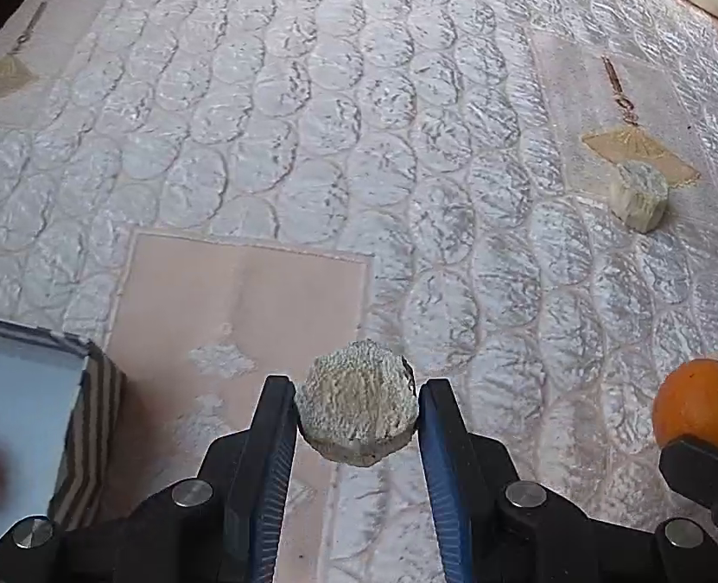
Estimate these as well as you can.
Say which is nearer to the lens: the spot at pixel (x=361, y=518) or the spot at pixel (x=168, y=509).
the spot at pixel (x=168, y=509)
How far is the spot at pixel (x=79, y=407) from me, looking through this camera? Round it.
approximately 15 cm
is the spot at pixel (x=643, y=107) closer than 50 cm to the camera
yes
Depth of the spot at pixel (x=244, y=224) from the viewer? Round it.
approximately 22 cm
